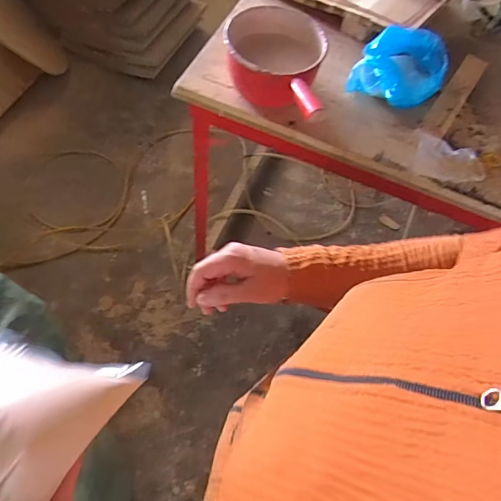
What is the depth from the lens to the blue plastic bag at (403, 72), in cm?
85.4
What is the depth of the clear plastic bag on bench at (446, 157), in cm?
77.2
